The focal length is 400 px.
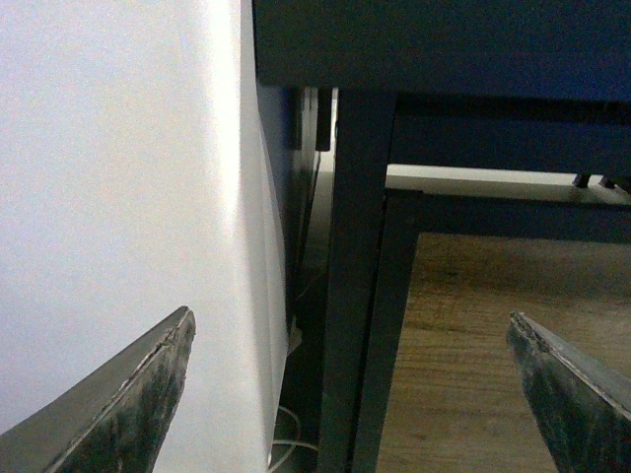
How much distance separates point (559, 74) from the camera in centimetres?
19.4

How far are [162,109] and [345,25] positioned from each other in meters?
0.097

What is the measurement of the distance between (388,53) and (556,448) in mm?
178

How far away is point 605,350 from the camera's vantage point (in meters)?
0.387

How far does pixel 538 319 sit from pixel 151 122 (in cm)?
37.1

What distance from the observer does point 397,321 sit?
37.5 centimetres

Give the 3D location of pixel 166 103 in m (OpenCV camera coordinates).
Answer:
(-0.069, -0.064, 0.181)

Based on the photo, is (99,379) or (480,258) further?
(480,258)

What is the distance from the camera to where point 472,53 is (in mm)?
192

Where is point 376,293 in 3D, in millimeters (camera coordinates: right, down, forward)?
(55, 47, 358)

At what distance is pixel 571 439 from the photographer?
0.262 ft

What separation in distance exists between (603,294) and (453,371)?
0.530 feet

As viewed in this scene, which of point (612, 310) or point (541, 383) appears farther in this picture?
point (612, 310)

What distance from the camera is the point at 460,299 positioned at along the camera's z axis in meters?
0.370

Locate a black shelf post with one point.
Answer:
(357, 296)

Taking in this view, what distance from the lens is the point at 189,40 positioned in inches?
6.62

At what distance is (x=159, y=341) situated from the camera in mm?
84

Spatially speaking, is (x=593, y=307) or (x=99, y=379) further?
(x=593, y=307)
